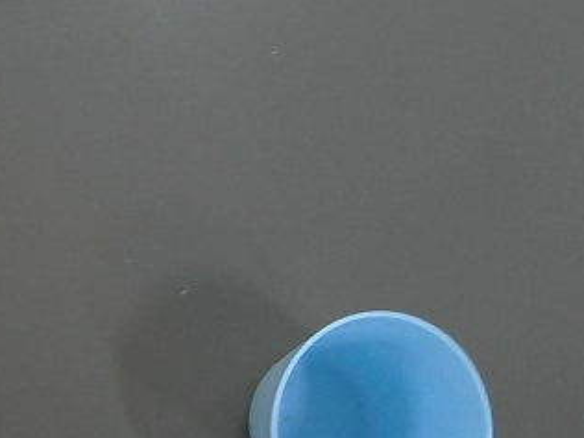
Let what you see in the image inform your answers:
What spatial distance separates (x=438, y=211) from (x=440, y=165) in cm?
2.1

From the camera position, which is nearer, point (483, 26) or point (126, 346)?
point (126, 346)

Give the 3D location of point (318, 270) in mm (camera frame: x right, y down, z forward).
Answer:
(11, 22, 372)

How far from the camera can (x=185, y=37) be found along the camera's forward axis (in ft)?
1.24

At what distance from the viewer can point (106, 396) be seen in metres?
0.34

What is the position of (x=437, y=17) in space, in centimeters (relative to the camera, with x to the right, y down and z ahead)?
(6.7, -9.4, 41.0)

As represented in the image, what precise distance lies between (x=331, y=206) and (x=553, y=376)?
120 millimetres

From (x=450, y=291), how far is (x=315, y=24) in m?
0.13

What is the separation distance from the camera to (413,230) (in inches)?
15.20

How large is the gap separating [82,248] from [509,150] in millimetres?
197

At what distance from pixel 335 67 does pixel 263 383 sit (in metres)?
0.15

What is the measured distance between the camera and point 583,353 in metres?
0.39

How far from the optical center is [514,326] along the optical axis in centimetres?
38.8

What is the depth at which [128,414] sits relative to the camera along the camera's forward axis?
34.0cm

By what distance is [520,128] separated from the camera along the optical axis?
40.9 cm

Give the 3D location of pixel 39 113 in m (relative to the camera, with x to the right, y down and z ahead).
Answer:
(-0.107, -0.045, 0.356)

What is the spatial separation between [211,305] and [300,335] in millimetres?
39

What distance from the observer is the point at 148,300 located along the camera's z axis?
1.154 feet

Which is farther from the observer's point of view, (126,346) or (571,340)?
(571,340)

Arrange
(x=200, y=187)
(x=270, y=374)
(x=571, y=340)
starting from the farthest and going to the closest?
1. (x=571, y=340)
2. (x=200, y=187)
3. (x=270, y=374)

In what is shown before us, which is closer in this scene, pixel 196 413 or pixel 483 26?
pixel 196 413

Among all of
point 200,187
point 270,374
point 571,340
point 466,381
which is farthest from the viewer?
point 571,340

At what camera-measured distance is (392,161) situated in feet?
1.28
